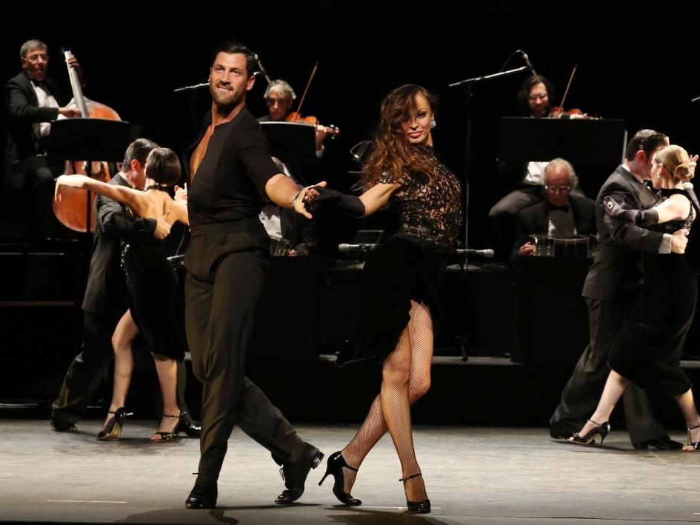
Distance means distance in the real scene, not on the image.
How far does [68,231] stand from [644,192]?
5.70 metres

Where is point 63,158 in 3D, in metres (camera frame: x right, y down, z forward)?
(-1.65, -0.60, 12.31)

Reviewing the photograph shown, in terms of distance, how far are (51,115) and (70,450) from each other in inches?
189

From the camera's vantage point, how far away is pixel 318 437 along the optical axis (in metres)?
11.6

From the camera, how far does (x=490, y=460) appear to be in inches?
411

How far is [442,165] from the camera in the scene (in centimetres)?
814

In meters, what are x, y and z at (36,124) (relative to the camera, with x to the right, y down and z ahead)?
(-2.27, -1.00, 15.54)

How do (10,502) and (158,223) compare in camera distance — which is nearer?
(10,502)

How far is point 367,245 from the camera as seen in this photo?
44.0 ft

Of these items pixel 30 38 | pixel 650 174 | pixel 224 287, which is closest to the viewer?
pixel 224 287

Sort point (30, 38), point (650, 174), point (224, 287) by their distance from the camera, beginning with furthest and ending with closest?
point (30, 38)
point (650, 174)
point (224, 287)

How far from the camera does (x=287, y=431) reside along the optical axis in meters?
8.12

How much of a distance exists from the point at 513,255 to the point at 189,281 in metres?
6.54

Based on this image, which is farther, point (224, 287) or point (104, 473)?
point (104, 473)

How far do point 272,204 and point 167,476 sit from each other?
18.9 ft

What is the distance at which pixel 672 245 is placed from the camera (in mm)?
10701

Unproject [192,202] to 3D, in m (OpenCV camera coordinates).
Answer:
(-0.58, -0.22, 7.82)

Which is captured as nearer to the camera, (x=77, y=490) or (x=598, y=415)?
(x=77, y=490)

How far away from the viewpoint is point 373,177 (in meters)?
7.86

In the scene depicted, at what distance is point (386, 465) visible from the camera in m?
10.0

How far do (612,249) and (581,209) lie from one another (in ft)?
10.1

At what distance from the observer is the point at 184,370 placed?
1163cm

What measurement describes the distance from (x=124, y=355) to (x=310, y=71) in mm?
6501
